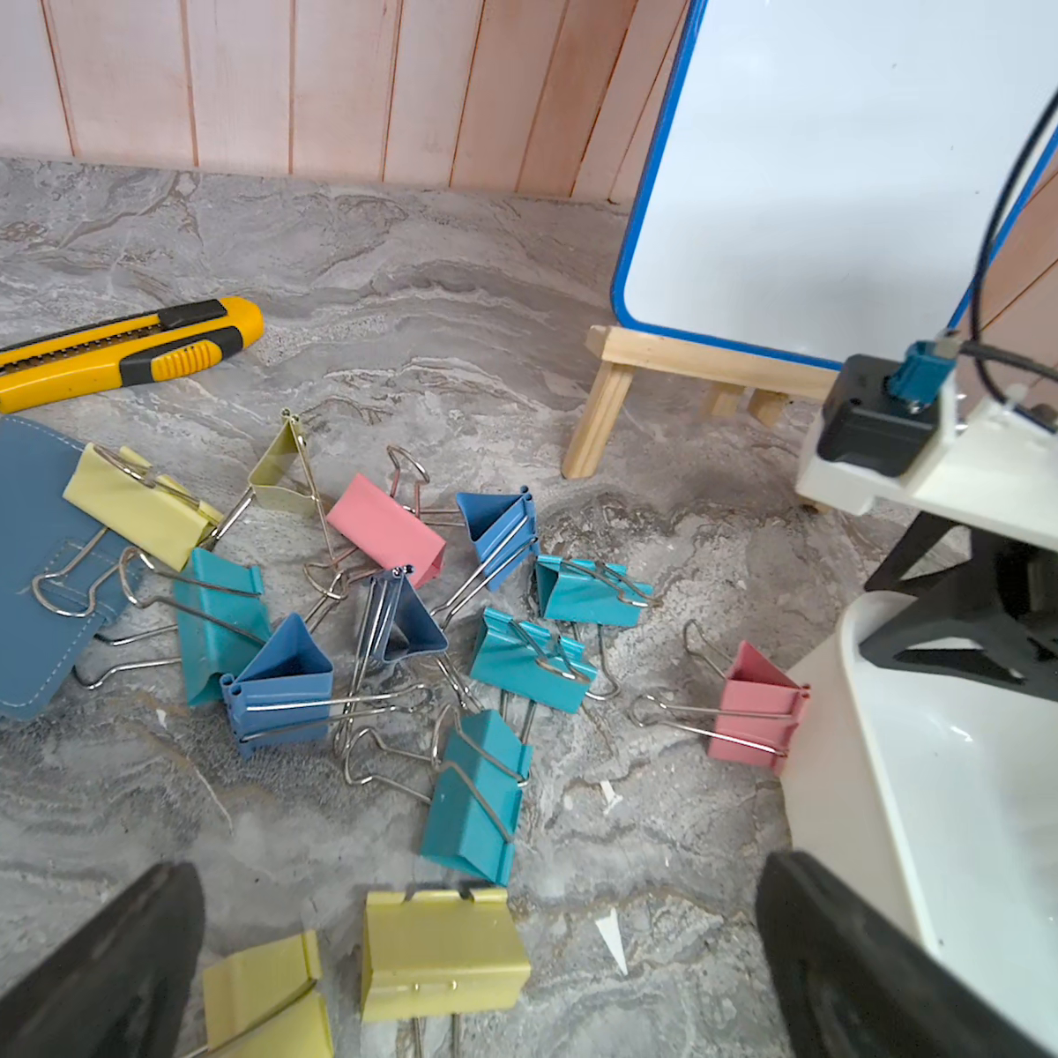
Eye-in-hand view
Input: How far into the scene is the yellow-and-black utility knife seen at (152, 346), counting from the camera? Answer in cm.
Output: 28.3 cm
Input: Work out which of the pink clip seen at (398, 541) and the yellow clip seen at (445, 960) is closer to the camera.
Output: the yellow clip
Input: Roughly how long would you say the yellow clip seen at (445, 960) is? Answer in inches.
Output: 2.0 in
